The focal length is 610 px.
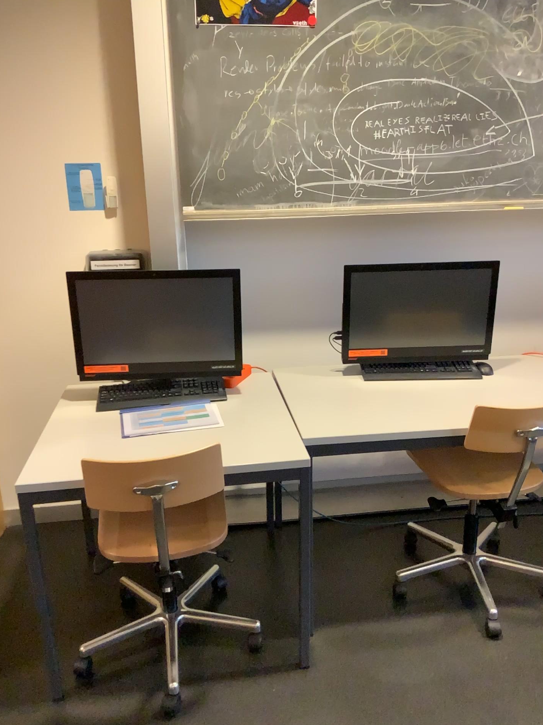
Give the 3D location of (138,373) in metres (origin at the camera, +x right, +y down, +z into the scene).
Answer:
(-0.48, 0.04, 2.20)

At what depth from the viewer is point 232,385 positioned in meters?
2.26

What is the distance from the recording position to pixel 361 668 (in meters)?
1.93

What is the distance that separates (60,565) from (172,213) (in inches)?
56.7

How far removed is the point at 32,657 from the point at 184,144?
6.00 feet

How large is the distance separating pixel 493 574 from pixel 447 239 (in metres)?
1.38

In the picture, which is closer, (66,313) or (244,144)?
(244,144)

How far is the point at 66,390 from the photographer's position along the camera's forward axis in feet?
7.62

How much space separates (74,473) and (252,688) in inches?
33.9

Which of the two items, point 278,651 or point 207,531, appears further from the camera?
point 278,651

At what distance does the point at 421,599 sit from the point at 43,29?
249cm

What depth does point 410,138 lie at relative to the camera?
227 cm

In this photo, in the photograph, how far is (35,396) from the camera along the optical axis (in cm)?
262

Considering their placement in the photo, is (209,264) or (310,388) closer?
(310,388)

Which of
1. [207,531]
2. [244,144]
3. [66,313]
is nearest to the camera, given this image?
[207,531]

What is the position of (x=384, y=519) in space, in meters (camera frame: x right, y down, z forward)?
(0.50, 0.69, 2.70)

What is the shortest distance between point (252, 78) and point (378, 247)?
0.88 m

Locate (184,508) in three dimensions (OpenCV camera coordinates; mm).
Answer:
(-273, 454, 1904)

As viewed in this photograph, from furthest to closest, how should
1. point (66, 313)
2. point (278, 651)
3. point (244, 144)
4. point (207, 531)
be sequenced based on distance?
point (66, 313) → point (244, 144) → point (278, 651) → point (207, 531)

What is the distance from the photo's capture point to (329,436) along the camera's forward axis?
6.22ft

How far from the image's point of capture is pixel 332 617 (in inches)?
84.8

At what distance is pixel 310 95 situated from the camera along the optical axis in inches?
86.0

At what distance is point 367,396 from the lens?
2.17 metres
